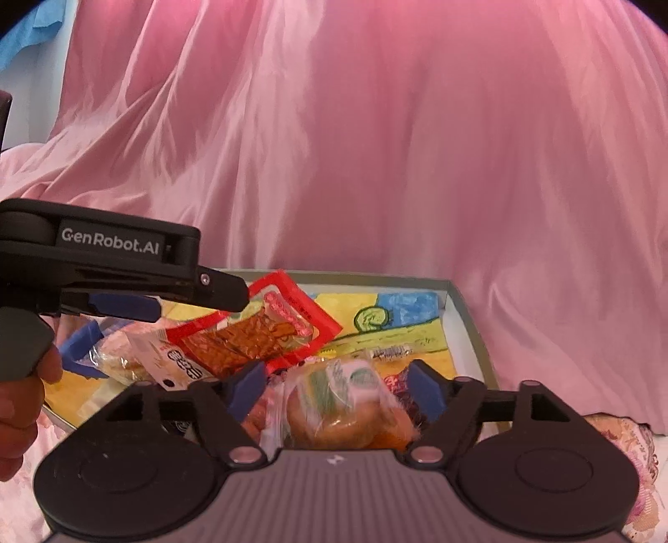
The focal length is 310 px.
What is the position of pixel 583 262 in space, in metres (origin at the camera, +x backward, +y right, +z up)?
(-0.296, 0.309, 0.034)

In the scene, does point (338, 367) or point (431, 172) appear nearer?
point (338, 367)

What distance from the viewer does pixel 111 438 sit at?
5.1 centimetres

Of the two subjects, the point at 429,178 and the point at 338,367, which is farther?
the point at 429,178

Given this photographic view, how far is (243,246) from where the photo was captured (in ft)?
1.211

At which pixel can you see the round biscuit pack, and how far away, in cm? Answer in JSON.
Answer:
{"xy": [338, 401], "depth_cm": 11.3}

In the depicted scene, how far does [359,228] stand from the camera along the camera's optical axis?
34.5 cm

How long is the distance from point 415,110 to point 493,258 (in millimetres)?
200

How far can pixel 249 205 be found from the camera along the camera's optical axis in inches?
13.66

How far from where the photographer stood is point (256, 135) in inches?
12.29

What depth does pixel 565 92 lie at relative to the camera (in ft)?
0.874

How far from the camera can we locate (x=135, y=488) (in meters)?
0.039

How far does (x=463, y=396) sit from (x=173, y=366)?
16.4cm

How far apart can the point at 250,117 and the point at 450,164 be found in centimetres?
24.0

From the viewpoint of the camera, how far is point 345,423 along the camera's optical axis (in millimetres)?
110

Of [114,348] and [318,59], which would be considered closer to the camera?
[114,348]

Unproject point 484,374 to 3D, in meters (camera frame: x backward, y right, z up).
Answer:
(-0.196, 0.104, -0.059)

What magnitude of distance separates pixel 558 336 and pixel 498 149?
0.766ft
